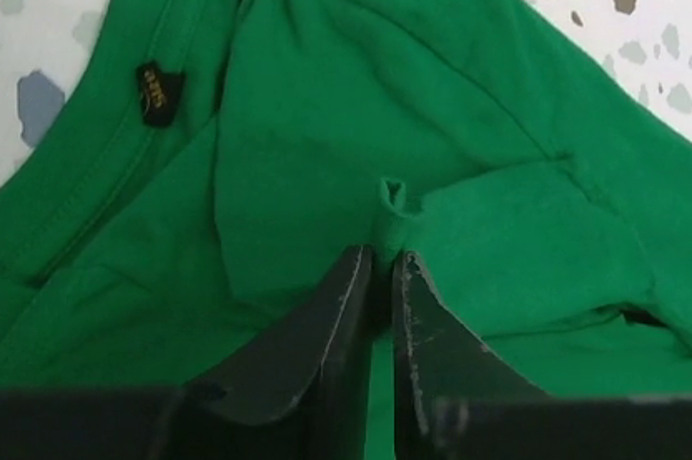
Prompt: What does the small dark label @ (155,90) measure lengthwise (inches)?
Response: 0.7 inches

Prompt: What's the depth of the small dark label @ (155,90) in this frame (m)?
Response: 0.193 meters

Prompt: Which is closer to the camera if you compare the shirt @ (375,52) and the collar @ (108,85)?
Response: The collar

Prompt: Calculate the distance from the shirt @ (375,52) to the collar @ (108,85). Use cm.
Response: 8.7 centimeters

